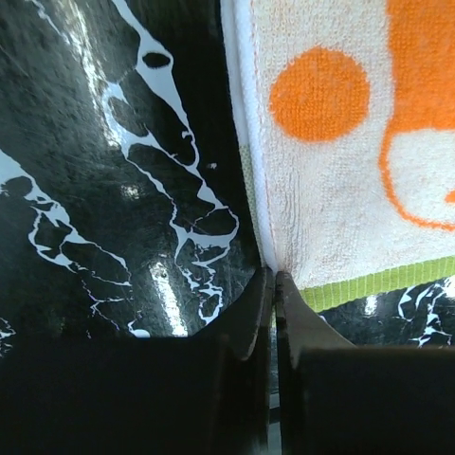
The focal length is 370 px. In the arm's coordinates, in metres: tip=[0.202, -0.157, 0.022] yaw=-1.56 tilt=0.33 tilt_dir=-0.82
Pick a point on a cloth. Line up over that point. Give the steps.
Cloth: pixel (409, 128)
Spot straight below the gripper: (267, 254)
Error right in the image: about 0.051 m
Error up in the image: about 0.056 m
Image right, in the arm's axes = (cos(yaw), sin(yaw)) = (cos(-1.56), sin(-1.56)) = (0.011, -1.000)
Image up, in the arm's axes = (-sin(yaw), cos(yaw)) = (1.000, 0.011)
Move = error right * image right + error up * image up = 0.051 * (0.011, -1.000) + 0.056 * (1.000, 0.011) = (0.057, -0.050) m
Target = tip + move = (0.202, -0.157) + (0.057, -0.050) = (0.259, -0.207) m
Distance to move = sqrt(0.057^2 + (-0.050)^2) = 0.076 m
Lined up before moving (within 0.02 m)? 0.076 >= 0.02, so no
